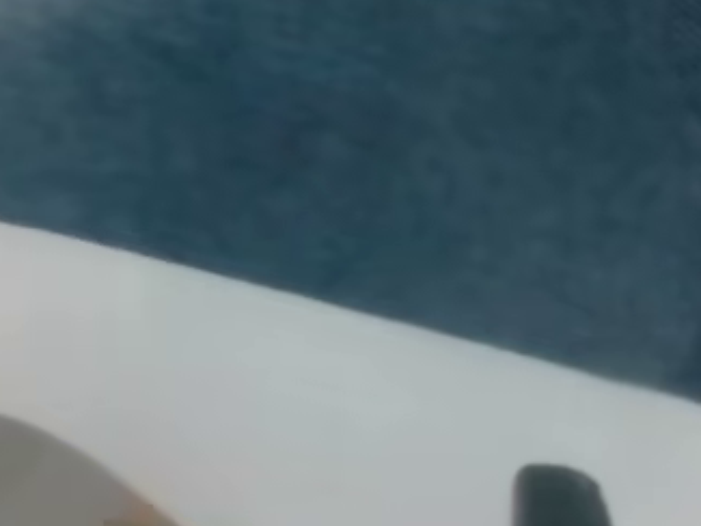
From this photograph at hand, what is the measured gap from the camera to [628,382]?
172 mm

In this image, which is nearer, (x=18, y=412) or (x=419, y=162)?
(x=419, y=162)

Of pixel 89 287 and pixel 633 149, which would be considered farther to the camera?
pixel 89 287

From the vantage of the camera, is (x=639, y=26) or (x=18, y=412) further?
(x=18, y=412)

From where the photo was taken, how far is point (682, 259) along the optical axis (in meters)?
0.160

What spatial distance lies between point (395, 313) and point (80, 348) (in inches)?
2.65

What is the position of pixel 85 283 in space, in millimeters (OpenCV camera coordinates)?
(-44, 3, 219)

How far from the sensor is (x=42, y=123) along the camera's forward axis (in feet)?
0.669

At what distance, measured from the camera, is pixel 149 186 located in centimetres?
19.9

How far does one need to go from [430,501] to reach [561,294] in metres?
0.048

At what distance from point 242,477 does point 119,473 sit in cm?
2.7

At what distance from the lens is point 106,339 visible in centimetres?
22.4

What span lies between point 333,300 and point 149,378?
0.151 ft

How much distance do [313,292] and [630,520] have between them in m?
0.055

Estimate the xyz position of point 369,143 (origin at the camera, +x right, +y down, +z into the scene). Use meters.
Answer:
(0.003, -0.016, 0.174)

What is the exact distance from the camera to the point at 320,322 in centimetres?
19.5

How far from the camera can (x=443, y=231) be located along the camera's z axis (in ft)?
0.575

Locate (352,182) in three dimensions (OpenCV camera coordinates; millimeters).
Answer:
(0, -11, 179)

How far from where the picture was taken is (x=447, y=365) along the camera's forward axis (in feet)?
0.618

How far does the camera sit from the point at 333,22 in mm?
168

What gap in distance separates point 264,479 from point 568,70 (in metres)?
0.096
